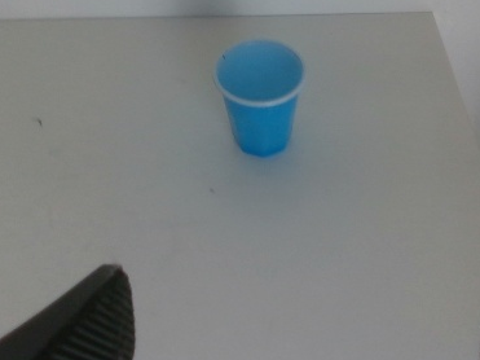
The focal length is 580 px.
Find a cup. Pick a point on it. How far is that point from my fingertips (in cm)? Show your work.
Where the fingertips would meet: at (313, 303), depth ≈ 11.9 cm
Cup: at (259, 73), depth ≈ 48.0 cm
Forward = object depth - fingertip depth = 48.0 - 11.9 = 36.1 cm
Right of the fingertips ≈ -2.4 cm
Down from the fingertips ≈ -9.3 cm
Distance = √(forward² + right² + down²) = √(36.1² + (-2.4)² + (-9.3)²) = 37.4 cm
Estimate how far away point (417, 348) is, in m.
0.401
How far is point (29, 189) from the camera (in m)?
0.481
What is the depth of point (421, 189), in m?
0.485
